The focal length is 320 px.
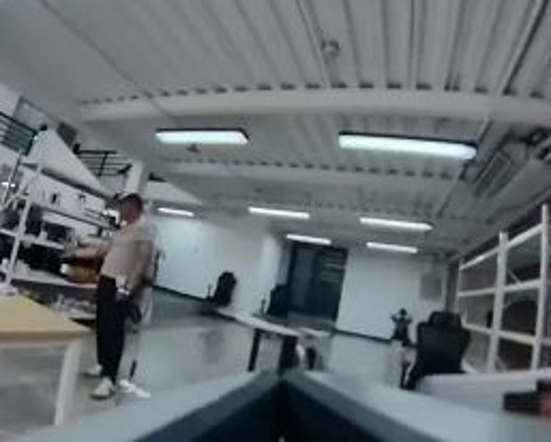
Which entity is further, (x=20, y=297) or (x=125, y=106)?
(x=125, y=106)

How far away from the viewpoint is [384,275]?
15.005ft

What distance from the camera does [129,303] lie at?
2201mm

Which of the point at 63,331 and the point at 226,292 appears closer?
the point at 63,331

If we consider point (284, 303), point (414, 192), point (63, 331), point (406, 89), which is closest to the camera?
point (63, 331)

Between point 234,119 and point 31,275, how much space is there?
2.707 meters

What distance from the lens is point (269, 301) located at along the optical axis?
184.97 inches

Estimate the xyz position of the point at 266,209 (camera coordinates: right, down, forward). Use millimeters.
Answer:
(-126, -176, 4770)

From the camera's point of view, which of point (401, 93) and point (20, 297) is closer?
point (20, 297)

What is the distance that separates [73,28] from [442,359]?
4.090 m

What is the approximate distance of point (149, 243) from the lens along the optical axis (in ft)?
7.673

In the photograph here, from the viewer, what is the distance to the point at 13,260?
251.2 centimetres

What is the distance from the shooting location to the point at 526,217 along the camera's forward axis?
3.453m

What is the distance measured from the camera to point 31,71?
9.127 feet

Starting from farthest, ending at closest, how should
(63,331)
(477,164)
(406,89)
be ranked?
1. (477,164)
2. (406,89)
3. (63,331)

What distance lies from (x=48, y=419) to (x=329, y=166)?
149.66 inches

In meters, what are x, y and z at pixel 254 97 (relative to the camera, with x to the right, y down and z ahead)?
(-0.182, -1.080, 2.694)

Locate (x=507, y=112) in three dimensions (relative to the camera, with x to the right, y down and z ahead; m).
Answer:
(1.698, -0.782, 2.018)

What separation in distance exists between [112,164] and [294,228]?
3.071 meters

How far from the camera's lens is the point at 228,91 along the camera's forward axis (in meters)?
2.801

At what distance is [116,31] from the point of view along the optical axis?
212.2cm

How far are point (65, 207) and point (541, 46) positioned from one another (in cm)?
451.8

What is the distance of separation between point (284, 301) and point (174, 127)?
2883mm
